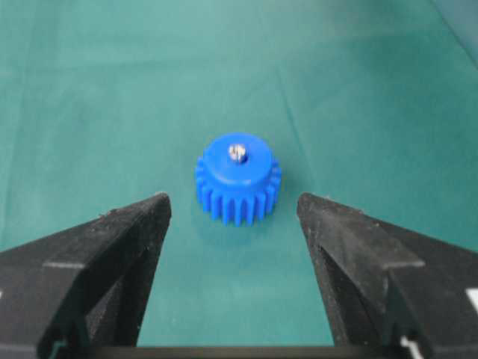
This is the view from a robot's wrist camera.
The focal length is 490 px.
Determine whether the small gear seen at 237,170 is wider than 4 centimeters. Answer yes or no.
Yes.

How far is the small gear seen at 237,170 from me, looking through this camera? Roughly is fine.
Approximately 35 centimeters.

